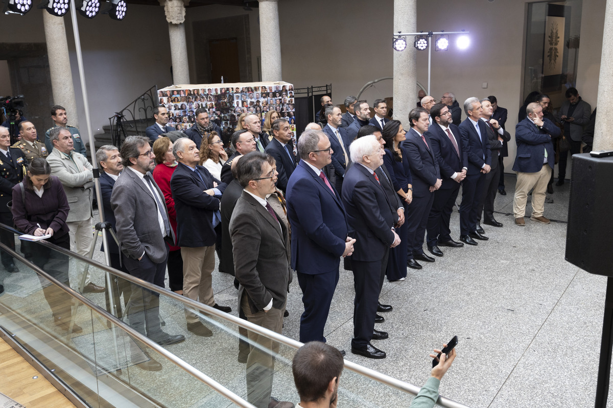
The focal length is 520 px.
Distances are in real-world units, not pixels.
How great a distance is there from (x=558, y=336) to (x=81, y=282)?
367 cm

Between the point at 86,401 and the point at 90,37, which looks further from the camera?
the point at 90,37

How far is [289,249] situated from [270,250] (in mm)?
240

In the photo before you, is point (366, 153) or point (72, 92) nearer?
point (366, 153)

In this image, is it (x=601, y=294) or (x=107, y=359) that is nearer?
(x=107, y=359)

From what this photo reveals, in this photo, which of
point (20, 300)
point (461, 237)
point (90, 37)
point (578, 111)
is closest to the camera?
point (20, 300)

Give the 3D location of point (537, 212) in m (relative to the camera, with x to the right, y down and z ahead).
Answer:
(3.19, 0.12, 7.20)

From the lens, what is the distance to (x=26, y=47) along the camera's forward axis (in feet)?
41.7

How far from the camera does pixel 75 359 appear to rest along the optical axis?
378 centimetres

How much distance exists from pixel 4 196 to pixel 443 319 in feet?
14.8

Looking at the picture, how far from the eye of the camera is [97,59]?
1420cm

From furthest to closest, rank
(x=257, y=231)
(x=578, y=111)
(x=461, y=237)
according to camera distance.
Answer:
(x=578, y=111), (x=461, y=237), (x=257, y=231)

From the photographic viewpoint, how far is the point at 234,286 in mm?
5332

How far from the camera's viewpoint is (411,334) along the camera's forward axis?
431cm

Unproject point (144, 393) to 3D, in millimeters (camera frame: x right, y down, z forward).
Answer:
(-984, 1158, 3170)

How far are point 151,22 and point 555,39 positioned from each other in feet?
36.0

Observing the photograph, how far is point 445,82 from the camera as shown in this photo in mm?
11406

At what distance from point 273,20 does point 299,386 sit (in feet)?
31.2

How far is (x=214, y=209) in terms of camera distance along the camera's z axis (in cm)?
438

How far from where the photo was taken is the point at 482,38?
10.7 meters

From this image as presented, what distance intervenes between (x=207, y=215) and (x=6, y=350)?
2.22 metres

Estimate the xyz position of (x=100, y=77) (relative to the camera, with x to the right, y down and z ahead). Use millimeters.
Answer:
(-5671, -3487, 14367)

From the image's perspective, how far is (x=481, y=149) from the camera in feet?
21.4
